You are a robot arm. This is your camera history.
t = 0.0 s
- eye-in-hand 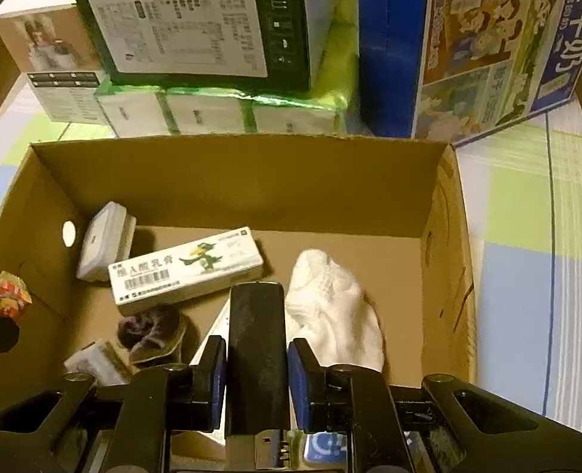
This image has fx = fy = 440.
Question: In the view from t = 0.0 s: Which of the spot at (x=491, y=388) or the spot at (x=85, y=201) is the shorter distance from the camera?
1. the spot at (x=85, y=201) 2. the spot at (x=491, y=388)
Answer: 2. the spot at (x=491, y=388)

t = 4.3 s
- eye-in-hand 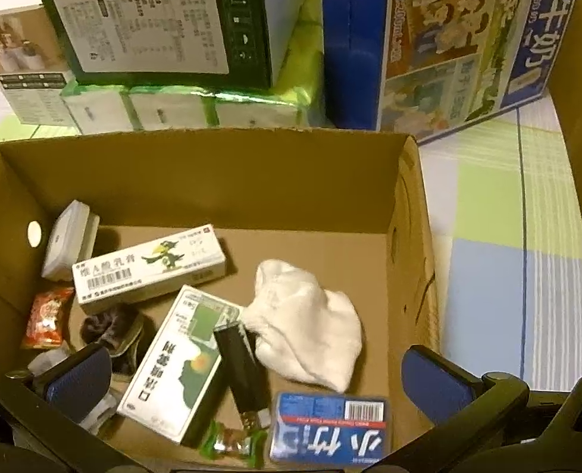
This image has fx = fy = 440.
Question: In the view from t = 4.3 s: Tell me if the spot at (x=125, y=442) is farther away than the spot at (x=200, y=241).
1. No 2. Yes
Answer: 1. No

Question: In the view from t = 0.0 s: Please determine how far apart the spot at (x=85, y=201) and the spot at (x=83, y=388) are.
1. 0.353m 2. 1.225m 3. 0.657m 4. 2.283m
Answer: 1. 0.353m

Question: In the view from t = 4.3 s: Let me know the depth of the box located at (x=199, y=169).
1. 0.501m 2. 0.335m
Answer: 2. 0.335m

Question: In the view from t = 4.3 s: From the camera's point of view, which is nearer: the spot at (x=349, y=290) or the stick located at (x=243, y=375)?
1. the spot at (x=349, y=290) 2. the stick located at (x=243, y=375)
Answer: 2. the stick located at (x=243, y=375)

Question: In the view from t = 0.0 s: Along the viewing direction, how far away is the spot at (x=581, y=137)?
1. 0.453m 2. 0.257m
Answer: 1. 0.453m

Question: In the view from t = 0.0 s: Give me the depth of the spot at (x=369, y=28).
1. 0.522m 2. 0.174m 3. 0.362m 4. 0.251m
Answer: 3. 0.362m

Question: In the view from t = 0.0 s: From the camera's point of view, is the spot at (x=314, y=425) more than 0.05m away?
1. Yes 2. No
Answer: 1. Yes

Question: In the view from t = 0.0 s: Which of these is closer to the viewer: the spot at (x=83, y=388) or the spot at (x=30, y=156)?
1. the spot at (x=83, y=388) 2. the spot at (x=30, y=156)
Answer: 1. the spot at (x=83, y=388)

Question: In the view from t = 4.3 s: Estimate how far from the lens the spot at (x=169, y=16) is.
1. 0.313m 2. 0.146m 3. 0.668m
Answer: 1. 0.313m

